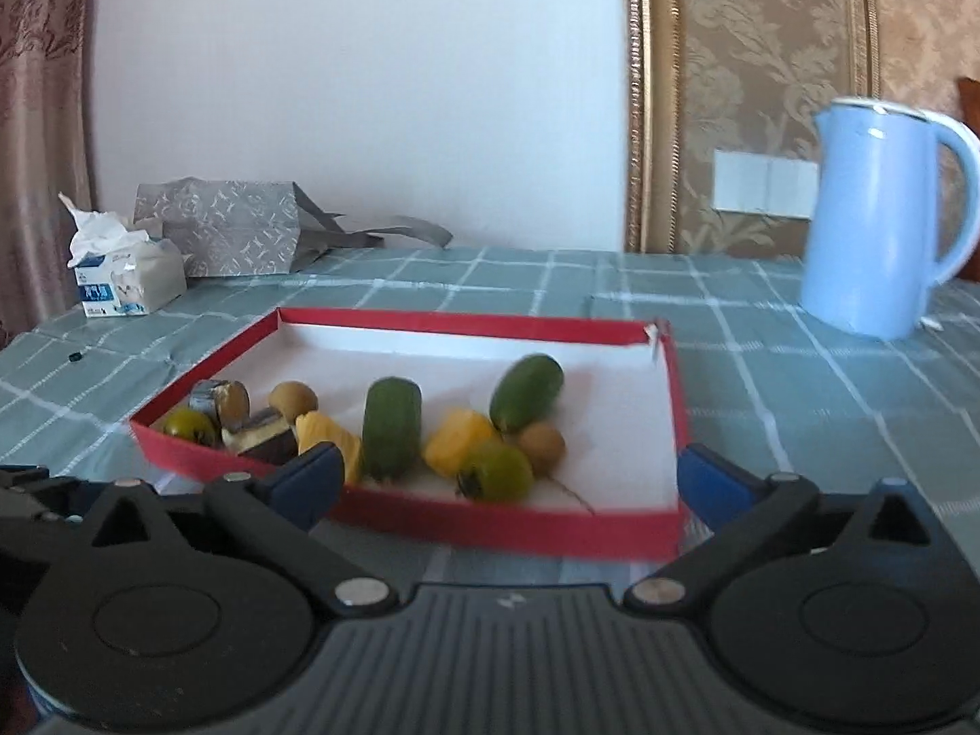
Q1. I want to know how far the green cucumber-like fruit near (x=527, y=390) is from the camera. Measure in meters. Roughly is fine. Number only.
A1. 0.28

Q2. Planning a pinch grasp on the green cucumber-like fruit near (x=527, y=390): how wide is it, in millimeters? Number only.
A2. 32

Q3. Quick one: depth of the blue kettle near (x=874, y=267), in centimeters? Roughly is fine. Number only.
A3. 40

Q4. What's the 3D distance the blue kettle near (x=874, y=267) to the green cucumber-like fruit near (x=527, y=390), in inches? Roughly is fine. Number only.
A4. 15

